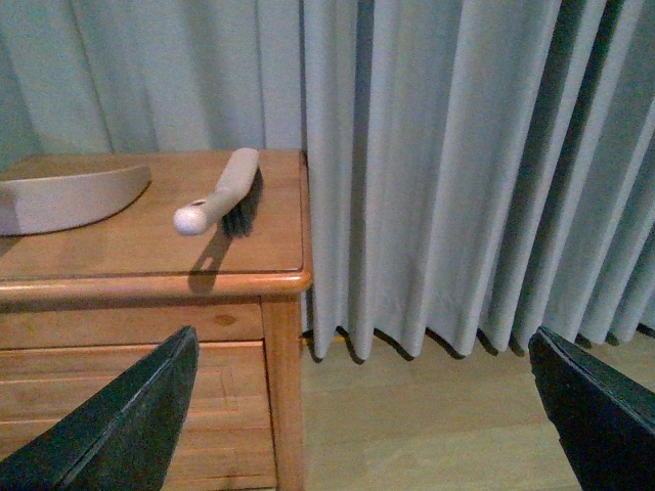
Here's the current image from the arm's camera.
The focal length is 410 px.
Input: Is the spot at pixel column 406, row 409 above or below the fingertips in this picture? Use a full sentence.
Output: In the picture, the spot at pixel column 406, row 409 is below the fingertips.
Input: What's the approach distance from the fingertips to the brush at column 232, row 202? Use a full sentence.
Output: The approach-axis offset between the TCP and the brush at column 232, row 202 is 32.1 centimeters.
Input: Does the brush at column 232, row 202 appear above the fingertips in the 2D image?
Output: Yes.
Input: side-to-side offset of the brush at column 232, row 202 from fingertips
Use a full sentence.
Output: The side-to-side move that centers the gripper on the brush at column 232, row 202 is 10.9 centimeters to the left.
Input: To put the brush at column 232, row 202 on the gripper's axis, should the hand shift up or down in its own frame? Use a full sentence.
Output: In the gripper's own frame, pointing straight at the brush at column 232, row 202 requires the gripper to move down.
